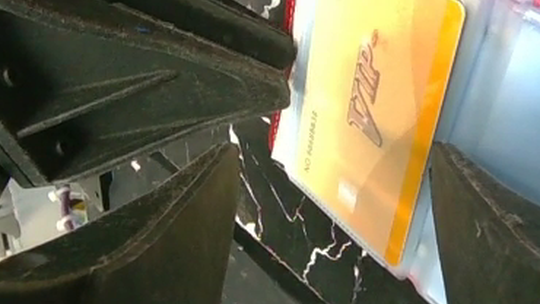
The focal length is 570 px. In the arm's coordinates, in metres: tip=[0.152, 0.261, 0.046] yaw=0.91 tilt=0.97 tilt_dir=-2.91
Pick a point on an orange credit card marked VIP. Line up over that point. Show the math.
Orange credit card marked VIP: pixel (375, 84)
Spot straight below the gripper: (388, 137)
Offset right in the image ≈ -0.006 m
Offset up in the image ≈ 0.014 m
Image right, in the arm's axes = (cos(yaw), sin(yaw)) = (cos(0.91), sin(0.91)) = (0.614, 0.790)
Image up, in the arm's axes = (-sin(yaw), cos(yaw)) = (-0.790, 0.614)
Move = offset right * image right + offset up * image up = -0.006 * (0.614, 0.790) + 0.014 * (-0.790, 0.614) = (-0.015, 0.004) m
Goal = tip + move = (0.152, 0.261) + (-0.015, 0.004) = (0.137, 0.265) m
Length of the move = sqrt((-0.015)^2 + 0.004^2) = 0.016 m
Lined up before moving (within 0.02 m)? 0.016 < 0.02, so yes
